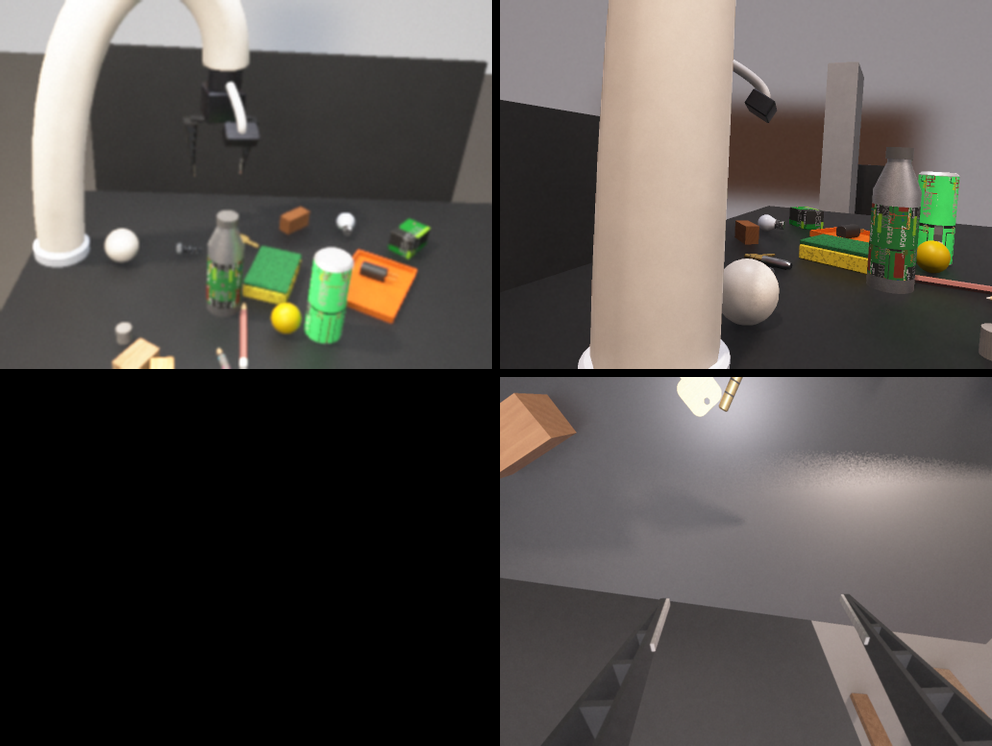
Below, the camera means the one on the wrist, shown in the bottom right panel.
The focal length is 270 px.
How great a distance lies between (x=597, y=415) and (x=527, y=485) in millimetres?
73

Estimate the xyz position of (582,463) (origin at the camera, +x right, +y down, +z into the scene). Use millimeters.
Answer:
(-112, -67, 182)

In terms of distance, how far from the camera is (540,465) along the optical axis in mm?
181

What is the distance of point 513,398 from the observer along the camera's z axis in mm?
137

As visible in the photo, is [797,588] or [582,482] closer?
[582,482]

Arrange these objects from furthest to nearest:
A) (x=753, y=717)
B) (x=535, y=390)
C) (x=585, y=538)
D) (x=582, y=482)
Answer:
(x=753, y=717), (x=585, y=538), (x=582, y=482), (x=535, y=390)

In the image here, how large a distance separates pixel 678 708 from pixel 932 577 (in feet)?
1.465

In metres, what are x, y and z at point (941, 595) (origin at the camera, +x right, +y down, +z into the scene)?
(0.196, 0.034, 0.268)

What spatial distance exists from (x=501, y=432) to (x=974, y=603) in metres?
0.408

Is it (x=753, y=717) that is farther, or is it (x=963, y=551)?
(x=753, y=717)

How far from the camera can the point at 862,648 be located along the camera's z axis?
66.84 inches

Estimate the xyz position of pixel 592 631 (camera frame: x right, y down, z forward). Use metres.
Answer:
(-0.328, 0.150, 0.572)

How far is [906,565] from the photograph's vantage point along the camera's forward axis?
246 millimetres

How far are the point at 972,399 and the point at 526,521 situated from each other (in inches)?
12.84

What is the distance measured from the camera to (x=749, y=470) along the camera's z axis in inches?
7.58

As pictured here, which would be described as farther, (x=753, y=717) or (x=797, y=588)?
(x=753, y=717)

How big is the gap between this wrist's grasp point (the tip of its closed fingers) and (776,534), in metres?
0.095

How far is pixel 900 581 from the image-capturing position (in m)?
0.255

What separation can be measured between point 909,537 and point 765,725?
0.424 m

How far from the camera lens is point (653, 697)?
1.586 feet

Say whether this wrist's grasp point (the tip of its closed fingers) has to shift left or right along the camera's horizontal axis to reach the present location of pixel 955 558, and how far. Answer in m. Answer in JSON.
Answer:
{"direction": "right", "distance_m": 0.187}

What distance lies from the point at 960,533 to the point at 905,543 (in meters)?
0.048

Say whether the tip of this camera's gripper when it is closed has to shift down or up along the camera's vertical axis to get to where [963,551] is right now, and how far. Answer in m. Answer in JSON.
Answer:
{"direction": "up", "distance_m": 0.028}

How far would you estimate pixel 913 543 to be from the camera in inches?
9.24

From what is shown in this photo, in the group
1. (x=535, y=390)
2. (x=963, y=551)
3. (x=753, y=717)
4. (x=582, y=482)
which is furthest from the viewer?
(x=753, y=717)

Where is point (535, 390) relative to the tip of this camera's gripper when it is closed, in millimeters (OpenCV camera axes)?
(-131, -121, 23)

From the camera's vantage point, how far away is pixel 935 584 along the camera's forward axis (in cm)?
26.1
